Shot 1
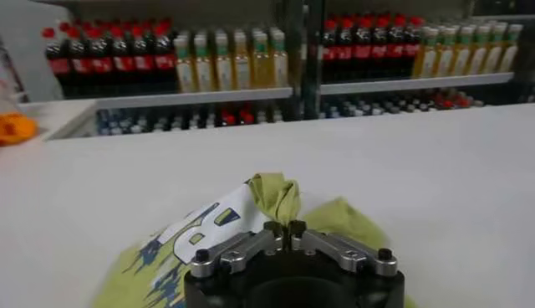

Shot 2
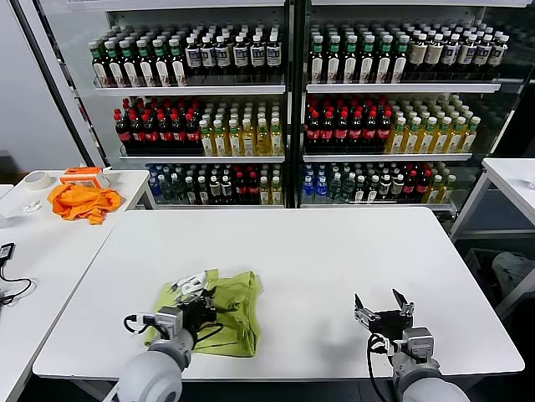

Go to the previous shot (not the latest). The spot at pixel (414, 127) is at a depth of 22.9 inches.
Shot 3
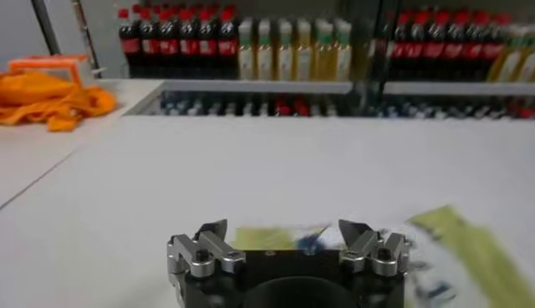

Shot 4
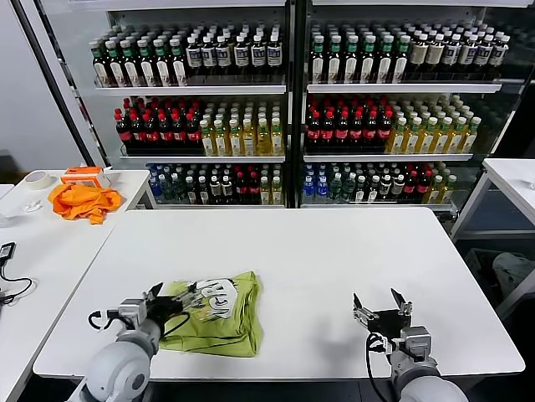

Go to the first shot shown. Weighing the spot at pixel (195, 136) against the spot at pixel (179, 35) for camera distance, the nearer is the spot at pixel (195, 136).
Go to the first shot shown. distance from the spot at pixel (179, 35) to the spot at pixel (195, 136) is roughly 25.4 inches
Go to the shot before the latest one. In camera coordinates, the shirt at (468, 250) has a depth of 11.2 inches.
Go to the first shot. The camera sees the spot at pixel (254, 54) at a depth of 40.5 inches.
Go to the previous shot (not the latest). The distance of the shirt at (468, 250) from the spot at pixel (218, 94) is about 45.0 inches.
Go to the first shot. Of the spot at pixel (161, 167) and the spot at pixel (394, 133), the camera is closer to the spot at pixel (161, 167).
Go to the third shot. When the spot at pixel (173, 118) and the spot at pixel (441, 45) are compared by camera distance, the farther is the spot at pixel (441, 45).
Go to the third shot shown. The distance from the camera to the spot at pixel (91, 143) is 18.7 inches.
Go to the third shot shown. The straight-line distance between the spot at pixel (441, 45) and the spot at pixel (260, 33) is 25.8 inches.
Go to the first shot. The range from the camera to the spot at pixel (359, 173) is 17.4 inches.
